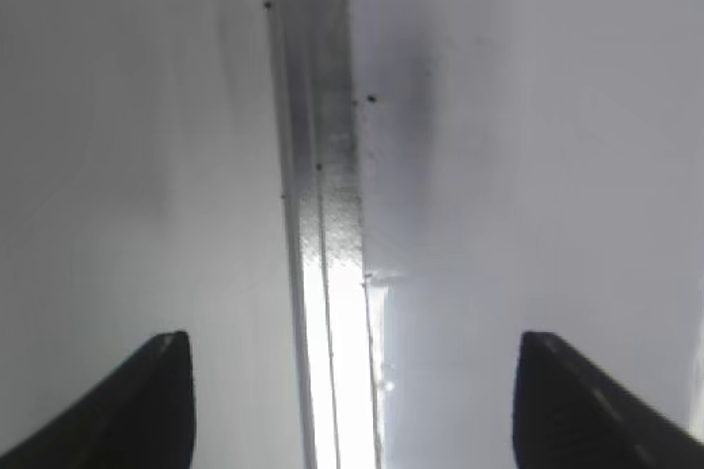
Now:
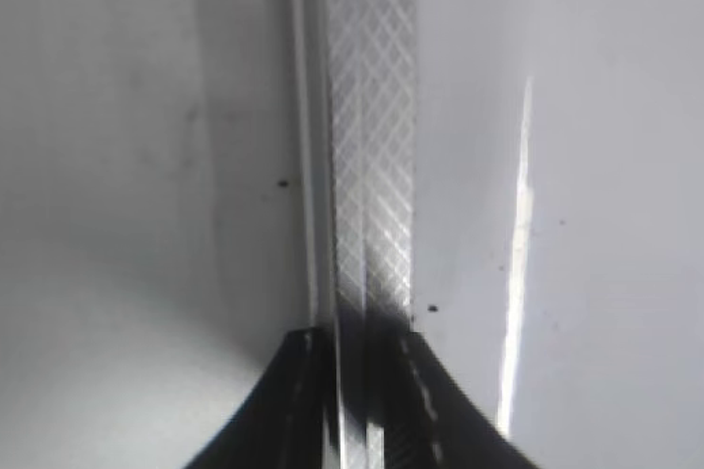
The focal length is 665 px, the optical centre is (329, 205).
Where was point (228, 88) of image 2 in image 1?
out of view
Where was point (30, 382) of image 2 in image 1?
[93, 140]
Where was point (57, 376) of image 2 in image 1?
[110, 138]
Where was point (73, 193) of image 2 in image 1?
[124, 4]
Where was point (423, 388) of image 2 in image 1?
on the gripper
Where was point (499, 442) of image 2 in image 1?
on the gripper
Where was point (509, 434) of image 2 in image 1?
[445, 246]
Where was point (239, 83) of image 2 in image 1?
out of view
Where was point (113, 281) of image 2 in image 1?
[145, 68]
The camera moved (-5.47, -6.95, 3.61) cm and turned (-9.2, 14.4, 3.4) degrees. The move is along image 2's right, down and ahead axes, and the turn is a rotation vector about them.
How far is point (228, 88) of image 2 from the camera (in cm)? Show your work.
Same point in image 1: out of view, so can't triangulate
Depth ≈ 10.4 cm
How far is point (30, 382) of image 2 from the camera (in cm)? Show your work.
Same point in image 1: (93, 140)
Lens distortion: small
Without the rotation = (93, 140) rotated by (9.2, -14.4, -3.4) degrees = (-138, 34)
Shift in y = 34 − 382 = -348 px
Pixels from centre = 34 − 205 = -171 px
Depth = (focal length × move down − pixels from centre × move ahead) / shift = (665 × (-6.95) − (-171) × 3.61) / (-348) = (-4621.75 − (-617.31)) / (-348) = -4004.44 / (-348) = 11.5 cm
